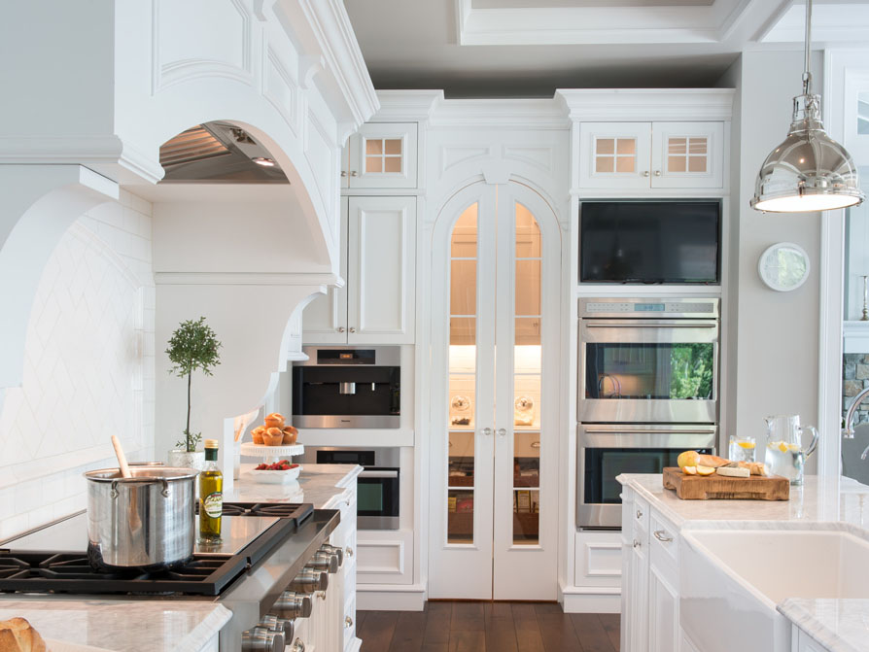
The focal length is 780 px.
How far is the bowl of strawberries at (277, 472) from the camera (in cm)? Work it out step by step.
Opposite edges: (250, 478), (301, 469)
Actual size ≈ 19.3 cm
Apparent size = √((301 - 250)² + (478 - 469)²) = 52 px
Depth = focal length × actual size / apparent size = 780 × 19.3 / 52 = 289.5 cm
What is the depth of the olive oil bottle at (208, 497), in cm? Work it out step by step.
Opposite edges: (211, 439), (210, 542)
Actual size ≈ 24.9 cm
Apparent size = √((211 - 210)² + (542 - 439)²) = 103 px
Depth = focal length × actual size / apparent size = 780 × 24.9 / 103 = 188.6 cm
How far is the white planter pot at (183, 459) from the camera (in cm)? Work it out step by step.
Opposite edges: (167, 455), (204, 459)
Actual size ≈ 11.8 cm
Apparent size = √((204 - 167)² + (459 - 455)²) = 37 px
Depth = focal length × actual size / apparent size = 780 × 11.8 / 37 = 248.8 cm
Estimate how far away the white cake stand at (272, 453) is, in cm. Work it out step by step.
Opposite edges: (240, 451), (303, 453)
Actual size ≈ 25.0 cm
Apparent size = √((303 - 240)² + (453 - 451)²) = 63 px
Depth = focal length × actual size / apparent size = 780 × 25.0 / 63 = 309.5 cm
